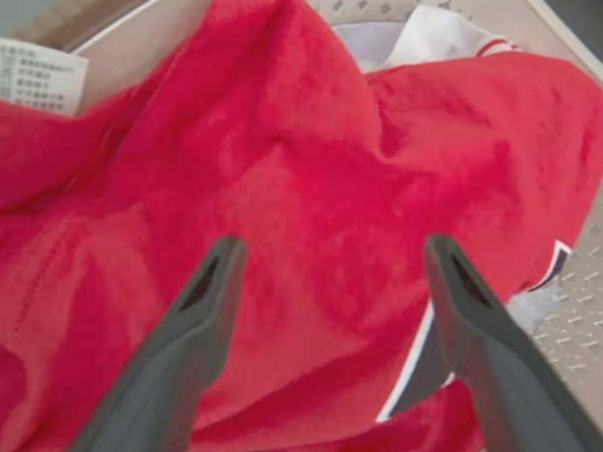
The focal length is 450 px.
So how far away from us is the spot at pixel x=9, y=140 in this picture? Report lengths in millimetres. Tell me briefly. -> 134 mm, roughly.
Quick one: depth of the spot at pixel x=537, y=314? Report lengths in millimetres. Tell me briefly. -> Somewhere near 225 mm.
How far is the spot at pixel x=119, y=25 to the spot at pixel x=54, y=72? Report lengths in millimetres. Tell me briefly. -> About 28 mm.
